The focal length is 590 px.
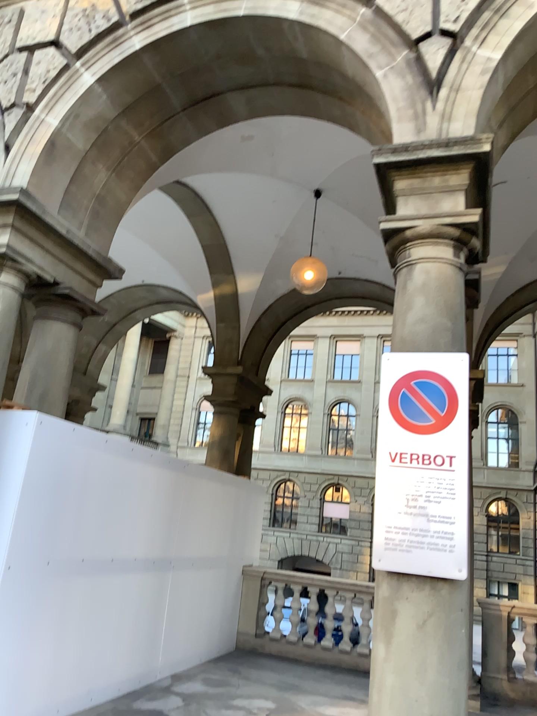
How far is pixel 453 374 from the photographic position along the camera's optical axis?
278cm

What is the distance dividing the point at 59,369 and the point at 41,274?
0.77m

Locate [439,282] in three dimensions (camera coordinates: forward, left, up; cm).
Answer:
(308, -89, 35)

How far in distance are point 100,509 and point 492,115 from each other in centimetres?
410

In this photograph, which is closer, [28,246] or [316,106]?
[28,246]

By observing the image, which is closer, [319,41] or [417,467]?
[417,467]

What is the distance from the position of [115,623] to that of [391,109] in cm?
441

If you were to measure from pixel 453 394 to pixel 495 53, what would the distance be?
1.99 m

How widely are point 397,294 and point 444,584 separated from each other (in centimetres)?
145

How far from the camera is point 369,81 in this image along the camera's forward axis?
363 centimetres

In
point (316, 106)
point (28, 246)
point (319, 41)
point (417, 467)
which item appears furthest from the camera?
point (316, 106)

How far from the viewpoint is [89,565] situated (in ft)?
15.3

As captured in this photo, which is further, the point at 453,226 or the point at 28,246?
the point at 28,246

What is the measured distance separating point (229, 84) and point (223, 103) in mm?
171

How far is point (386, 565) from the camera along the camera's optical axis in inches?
104

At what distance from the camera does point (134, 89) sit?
4523 mm

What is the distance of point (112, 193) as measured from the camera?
4996 millimetres

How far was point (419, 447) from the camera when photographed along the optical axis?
274 centimetres

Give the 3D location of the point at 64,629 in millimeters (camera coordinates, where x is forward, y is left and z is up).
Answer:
(4398, 1507, -2069)

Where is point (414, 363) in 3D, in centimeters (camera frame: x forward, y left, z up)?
(286, -71, -6)

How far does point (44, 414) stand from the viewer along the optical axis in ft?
15.0

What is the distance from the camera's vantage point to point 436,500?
2.64 meters

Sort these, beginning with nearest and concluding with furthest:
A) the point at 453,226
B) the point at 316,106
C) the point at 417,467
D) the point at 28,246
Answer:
the point at 417,467 → the point at 453,226 → the point at 28,246 → the point at 316,106
